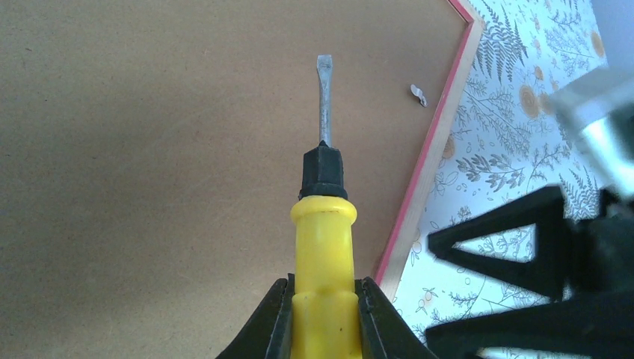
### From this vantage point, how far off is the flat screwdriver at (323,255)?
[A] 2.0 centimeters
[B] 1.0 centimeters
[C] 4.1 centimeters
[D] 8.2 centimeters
D

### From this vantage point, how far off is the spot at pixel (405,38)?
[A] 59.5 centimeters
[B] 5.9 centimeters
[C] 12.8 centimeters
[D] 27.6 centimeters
D

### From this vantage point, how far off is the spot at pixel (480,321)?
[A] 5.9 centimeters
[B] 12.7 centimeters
B

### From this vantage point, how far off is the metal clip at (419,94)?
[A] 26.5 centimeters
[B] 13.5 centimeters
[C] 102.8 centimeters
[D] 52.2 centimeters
A

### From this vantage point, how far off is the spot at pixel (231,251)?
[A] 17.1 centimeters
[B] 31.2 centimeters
A

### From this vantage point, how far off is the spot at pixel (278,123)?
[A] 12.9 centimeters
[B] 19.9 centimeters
B

